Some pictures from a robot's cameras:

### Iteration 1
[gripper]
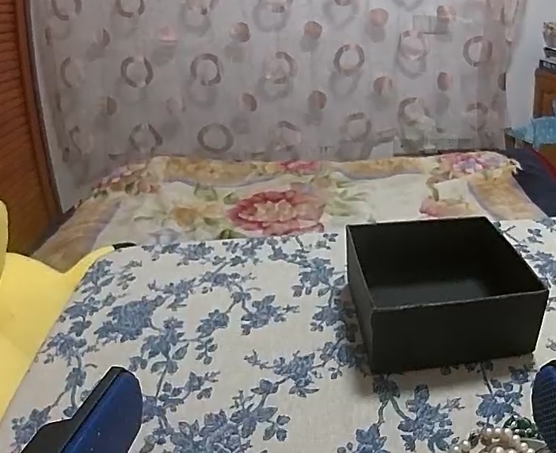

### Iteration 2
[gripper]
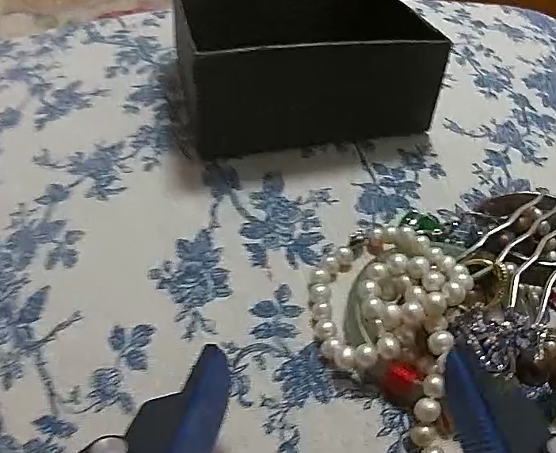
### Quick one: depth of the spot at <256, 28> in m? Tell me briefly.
The spot at <256, 28> is at a depth of 0.31 metres.

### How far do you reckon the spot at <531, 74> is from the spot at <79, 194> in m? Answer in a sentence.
The Euclidean distance from the spot at <531, 74> to the spot at <79, 194> measures 0.33 metres.

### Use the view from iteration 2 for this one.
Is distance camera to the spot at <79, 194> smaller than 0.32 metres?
Yes.

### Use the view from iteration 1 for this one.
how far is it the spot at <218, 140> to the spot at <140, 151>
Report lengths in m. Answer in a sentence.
The spot at <218, 140> and the spot at <140, 151> are 0.38 metres apart.

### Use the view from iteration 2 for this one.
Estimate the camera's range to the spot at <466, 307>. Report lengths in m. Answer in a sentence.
The image puts the spot at <466, 307> at a depth of 0.15 metres.

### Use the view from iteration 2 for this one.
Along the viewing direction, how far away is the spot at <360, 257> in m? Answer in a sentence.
By my estimate, the spot at <360, 257> is 0.19 metres from the camera.

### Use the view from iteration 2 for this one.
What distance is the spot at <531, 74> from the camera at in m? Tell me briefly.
The scene depth at the spot at <531, 74> is 0.33 metres.

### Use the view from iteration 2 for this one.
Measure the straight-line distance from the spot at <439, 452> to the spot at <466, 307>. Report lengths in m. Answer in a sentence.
From the spot at <439, 452> to the spot at <466, 307> it is 0.05 metres.

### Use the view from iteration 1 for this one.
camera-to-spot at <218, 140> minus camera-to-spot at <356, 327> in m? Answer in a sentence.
Measured from the camera, the spot at <218, 140> sits behind the spot at <356, 327> by 1.88 metres.

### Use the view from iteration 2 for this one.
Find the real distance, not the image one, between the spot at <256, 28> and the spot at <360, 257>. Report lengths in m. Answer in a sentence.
The segment joining the spot at <256, 28> and the spot at <360, 257> has a length of 0.19 metres.

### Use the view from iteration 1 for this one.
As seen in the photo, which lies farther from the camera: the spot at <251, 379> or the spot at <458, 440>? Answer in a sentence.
Between the spot at <251, 379> and the spot at <458, 440>, the object deeper in the scene is the spot at <251, 379>.

